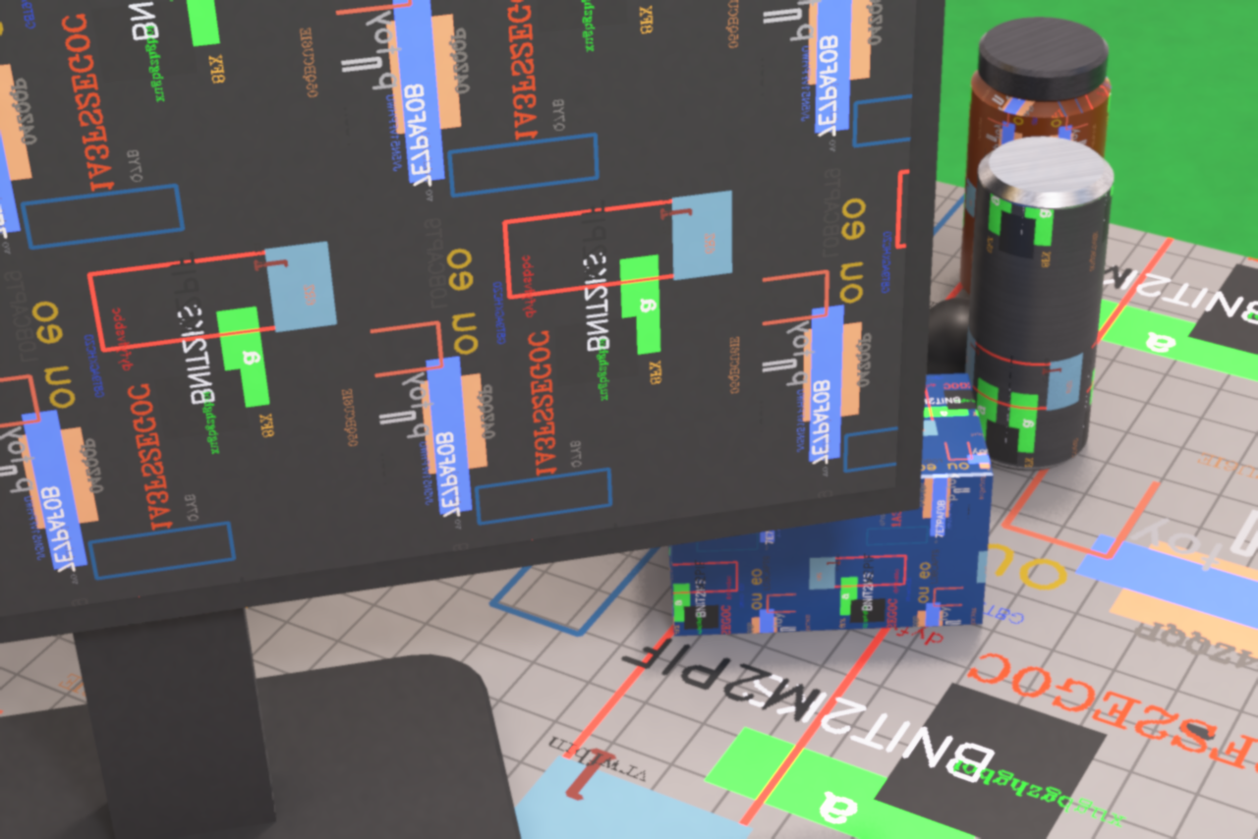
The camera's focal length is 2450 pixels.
<question>Compute the depth of the can at pixel (x=1037, y=298) in camera coordinates. I need it in centimetres.</question>
<answer>Its depth is about 97.0 cm.</answer>
<question>Give me the depth of point (x=198, y=659). I need it in centimetres.</question>
<answer>Somewhere near 80.6 cm.</answer>
<question>Q: distance between the can at pixel (x=1037, y=298) and point (x=311, y=336)? I need it in centimetres.</question>
<answer>Approximately 35.1 cm.</answer>
<question>distance from point (x=202, y=442) to point (x=138, y=2)? I need it in centimetres.</question>
<answer>Looks like 14.7 cm.</answer>
<question>Check whether the distance from the camera to point (x=465, y=33) is below 100 cm.</question>
<answer>Yes</answer>
<question>Tell me how far into the scene point (x=395, y=470) sits, measured from the camera. I need it in centimetres.</question>
<answer>It's roughly 76.6 cm from the lens.</answer>
<question>which is deeper point (x=202, y=442) or point (x=984, y=247)</question>
<answer>Point (x=984, y=247) lies farther out.</answer>
